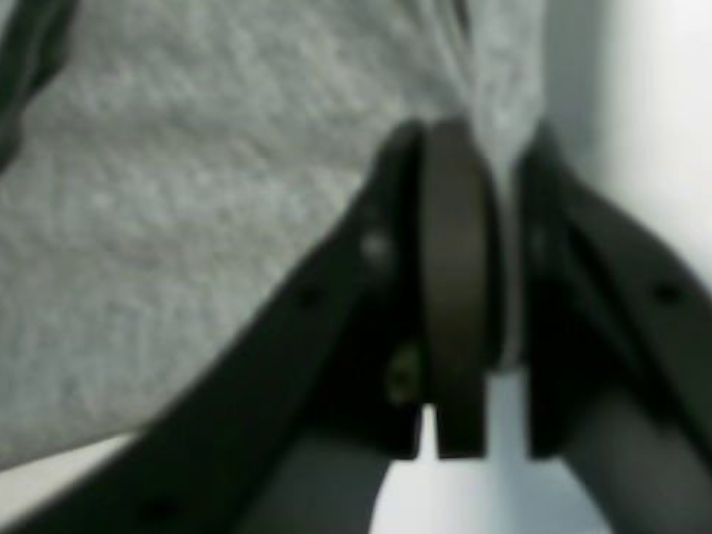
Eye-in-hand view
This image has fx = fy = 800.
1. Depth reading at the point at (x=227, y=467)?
6.6 centimeters.
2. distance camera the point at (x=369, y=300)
8.5 centimeters.
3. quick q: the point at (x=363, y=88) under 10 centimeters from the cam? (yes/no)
No.
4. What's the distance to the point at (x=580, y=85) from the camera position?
10.6 centimeters.
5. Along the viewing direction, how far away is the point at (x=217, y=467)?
6.6 centimeters.
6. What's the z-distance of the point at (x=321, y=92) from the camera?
13.2 centimeters.
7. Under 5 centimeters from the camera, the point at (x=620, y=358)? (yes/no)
No.
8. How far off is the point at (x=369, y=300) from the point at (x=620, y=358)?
2.7 centimeters.
